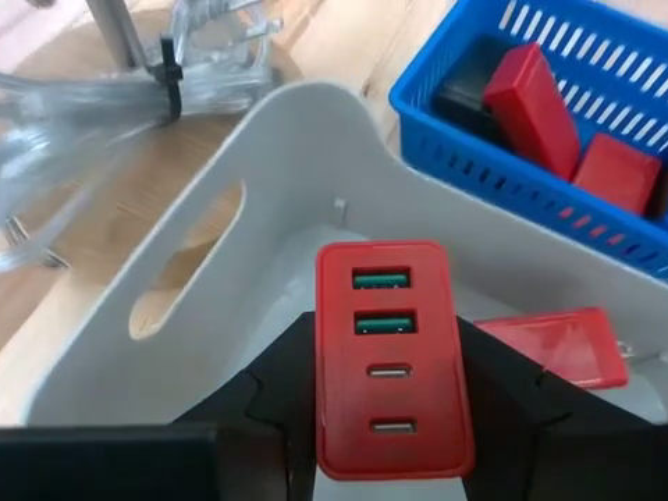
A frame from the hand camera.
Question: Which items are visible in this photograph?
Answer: A red block with USB-style ports, black gripper fingers, a pale grey bin, a blue slatted basket with red and black items, another red object and a bundle of clear plastic.

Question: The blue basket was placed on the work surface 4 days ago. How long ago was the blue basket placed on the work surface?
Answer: 4 days ago.

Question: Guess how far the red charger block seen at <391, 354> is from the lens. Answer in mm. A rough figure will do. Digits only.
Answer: 86

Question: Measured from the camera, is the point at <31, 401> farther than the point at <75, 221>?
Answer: no

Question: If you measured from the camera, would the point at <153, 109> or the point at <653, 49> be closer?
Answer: point at <153, 109>

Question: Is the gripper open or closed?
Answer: Closed around an object.

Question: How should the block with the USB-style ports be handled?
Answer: Grip it by its sides, keeping the ports clear.

